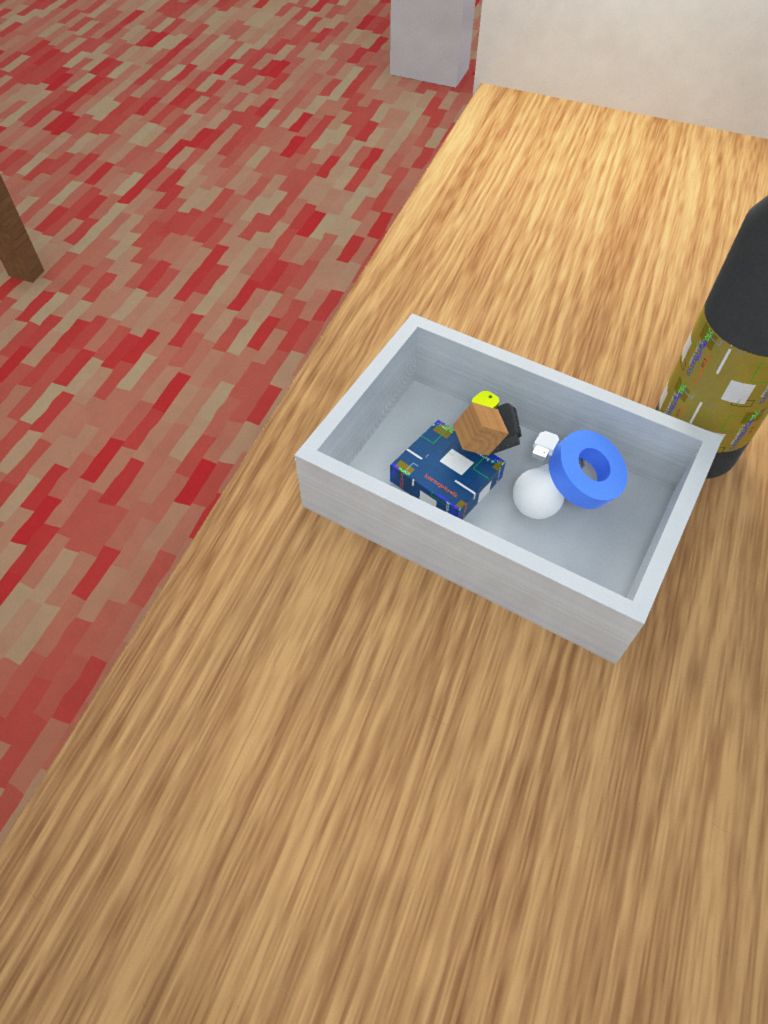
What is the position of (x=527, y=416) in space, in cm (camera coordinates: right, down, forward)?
(13.8, -9.2, 70.0)

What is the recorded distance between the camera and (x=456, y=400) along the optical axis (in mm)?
732

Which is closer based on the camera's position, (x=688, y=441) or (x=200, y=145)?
(x=688, y=441)

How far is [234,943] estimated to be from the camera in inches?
18.57

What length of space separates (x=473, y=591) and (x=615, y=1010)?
0.299 m

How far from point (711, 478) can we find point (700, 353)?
0.467 feet

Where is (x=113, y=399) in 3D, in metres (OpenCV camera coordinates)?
(-0.734, -0.305, 1.974)

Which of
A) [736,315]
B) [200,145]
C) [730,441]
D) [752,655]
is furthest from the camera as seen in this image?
[200,145]

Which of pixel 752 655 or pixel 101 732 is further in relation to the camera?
pixel 752 655

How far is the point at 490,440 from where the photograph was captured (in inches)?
24.70

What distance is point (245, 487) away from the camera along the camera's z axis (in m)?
0.674

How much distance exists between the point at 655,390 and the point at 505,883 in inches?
19.43

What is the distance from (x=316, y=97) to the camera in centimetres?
286.9

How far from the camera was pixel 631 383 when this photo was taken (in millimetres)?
751

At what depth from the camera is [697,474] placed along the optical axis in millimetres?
592

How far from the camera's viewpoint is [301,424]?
0.717m

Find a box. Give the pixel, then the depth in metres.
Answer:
(445, 471), 0.650 metres

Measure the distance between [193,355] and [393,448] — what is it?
1.528 meters
